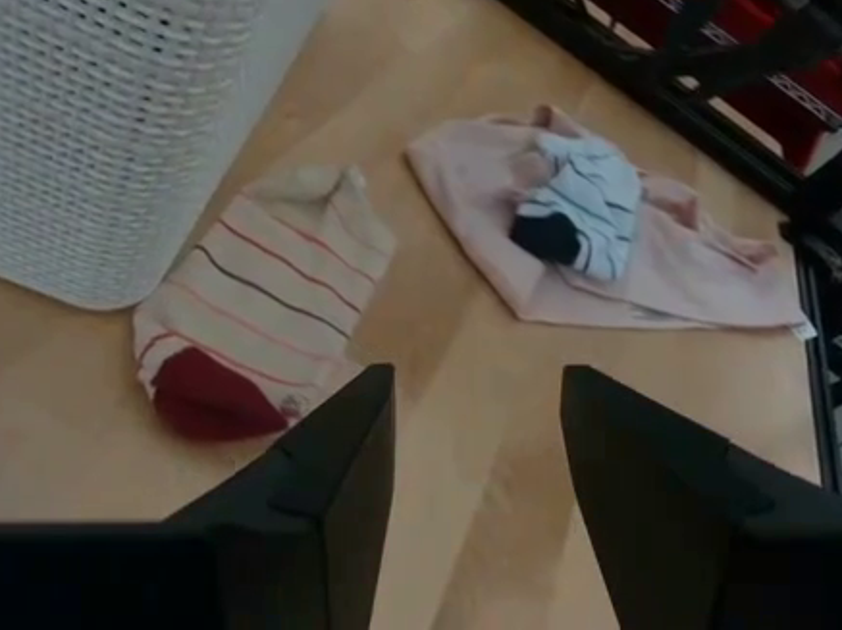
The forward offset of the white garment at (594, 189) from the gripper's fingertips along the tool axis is 32 centimetres.
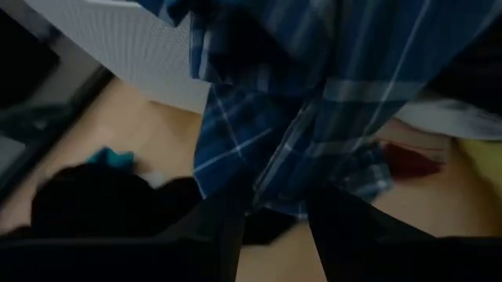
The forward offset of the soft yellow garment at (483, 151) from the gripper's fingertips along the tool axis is 10 centimetres.
